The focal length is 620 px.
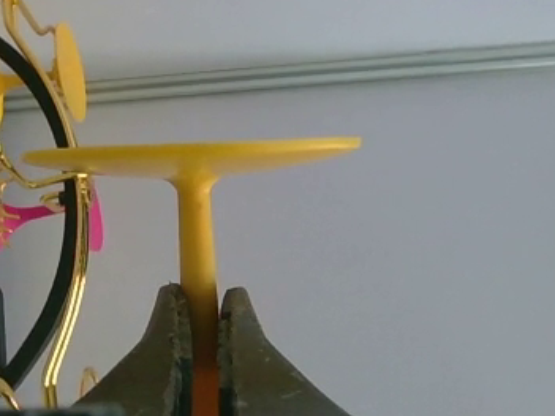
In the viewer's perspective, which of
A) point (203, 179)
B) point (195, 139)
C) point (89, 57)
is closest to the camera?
point (203, 179)

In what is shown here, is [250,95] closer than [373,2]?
No

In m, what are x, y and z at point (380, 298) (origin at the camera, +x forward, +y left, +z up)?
(0.879, -0.141, -0.126)

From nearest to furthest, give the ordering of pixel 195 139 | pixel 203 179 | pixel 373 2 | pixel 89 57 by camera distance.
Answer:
pixel 203 179 → pixel 373 2 → pixel 89 57 → pixel 195 139

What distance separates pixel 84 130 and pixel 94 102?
0.151ft

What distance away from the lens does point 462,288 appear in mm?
885

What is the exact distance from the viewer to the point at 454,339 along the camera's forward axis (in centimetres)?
86.8

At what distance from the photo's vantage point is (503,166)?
0.93 meters

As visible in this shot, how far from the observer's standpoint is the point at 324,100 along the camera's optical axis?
37.32 inches

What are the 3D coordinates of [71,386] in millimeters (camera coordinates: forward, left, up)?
(837, 289, -251)

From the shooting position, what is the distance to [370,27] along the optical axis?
2.834ft

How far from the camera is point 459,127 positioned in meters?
0.94

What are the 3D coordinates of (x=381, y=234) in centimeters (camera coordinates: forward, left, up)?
(90.1, -14.6, -3.9)

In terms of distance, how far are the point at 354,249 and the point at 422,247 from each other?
95 mm

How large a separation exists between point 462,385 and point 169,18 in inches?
24.42

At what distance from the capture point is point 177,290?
0.437ft

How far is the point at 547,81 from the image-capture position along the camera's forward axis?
96.2cm

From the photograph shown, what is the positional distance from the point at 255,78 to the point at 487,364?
0.52m

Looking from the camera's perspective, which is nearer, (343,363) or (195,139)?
(343,363)

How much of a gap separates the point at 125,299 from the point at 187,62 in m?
0.36

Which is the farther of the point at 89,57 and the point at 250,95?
the point at 250,95

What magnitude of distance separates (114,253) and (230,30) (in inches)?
14.00

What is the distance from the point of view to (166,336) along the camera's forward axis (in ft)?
0.35
